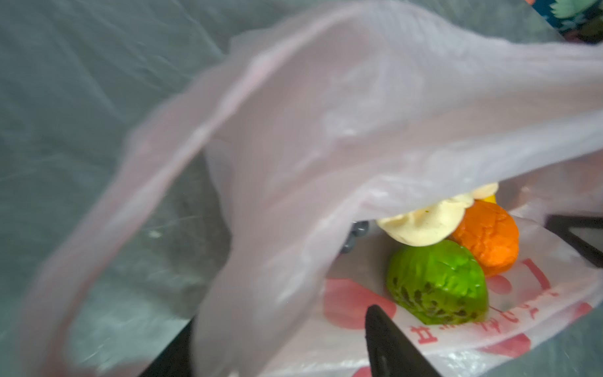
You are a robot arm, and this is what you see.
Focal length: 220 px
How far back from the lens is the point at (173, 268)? About 0.133 m.
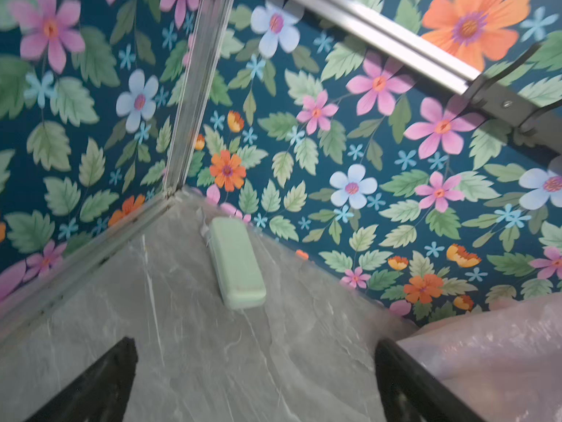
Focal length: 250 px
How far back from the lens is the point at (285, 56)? About 0.424 m.
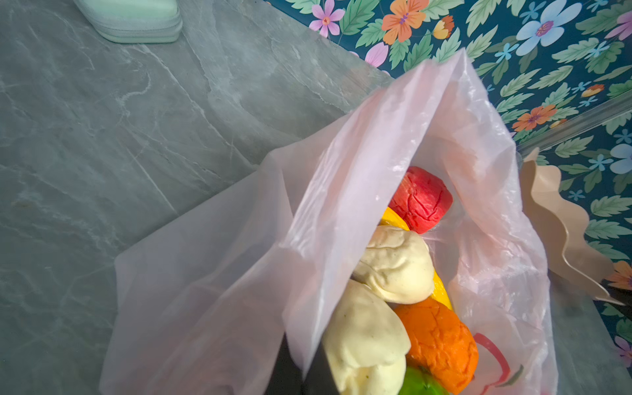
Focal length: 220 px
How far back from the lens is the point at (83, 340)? About 0.124 m.
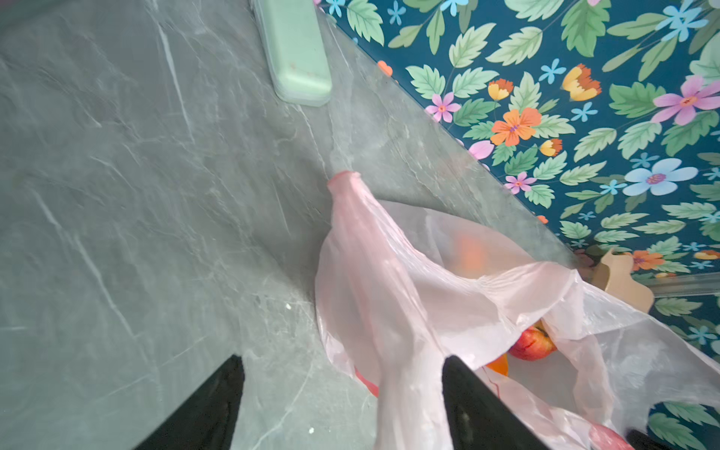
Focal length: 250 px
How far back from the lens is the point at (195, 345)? About 0.204 m.
